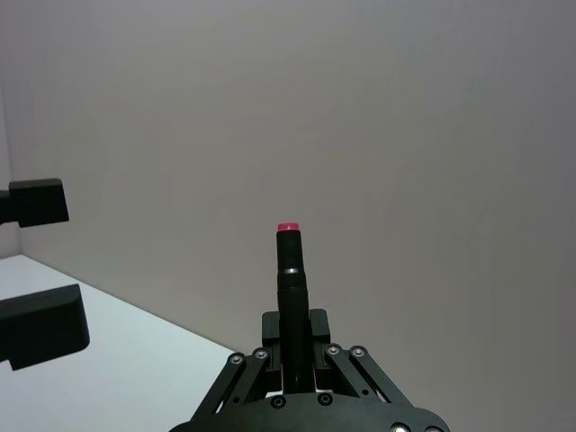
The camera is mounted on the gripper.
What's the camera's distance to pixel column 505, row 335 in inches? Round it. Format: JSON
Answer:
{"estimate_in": 13}
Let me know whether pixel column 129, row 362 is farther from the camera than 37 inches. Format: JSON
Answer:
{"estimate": false}
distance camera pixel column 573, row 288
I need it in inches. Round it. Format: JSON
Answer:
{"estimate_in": 11}
